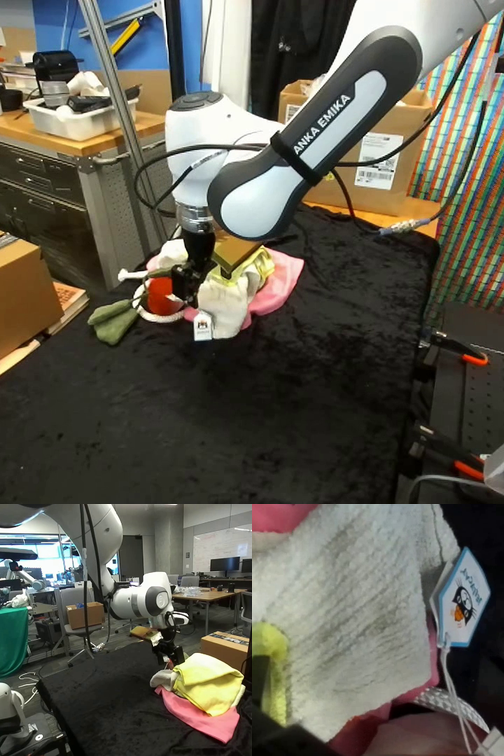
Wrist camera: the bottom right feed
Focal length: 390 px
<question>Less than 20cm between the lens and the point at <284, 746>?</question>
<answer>yes</answer>
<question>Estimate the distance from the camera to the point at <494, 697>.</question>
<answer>16cm from the camera.</answer>
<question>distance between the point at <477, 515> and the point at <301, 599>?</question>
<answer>They're about 11cm apart.</answer>
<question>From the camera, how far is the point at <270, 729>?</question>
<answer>The point at <270, 729> sits about 10cm away.</answer>
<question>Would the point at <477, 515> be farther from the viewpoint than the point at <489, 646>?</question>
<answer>no</answer>
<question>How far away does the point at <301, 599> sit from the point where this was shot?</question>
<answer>The point at <301, 599> sits about 14cm away.</answer>
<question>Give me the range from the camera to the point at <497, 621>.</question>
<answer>Depth: 23cm.</answer>
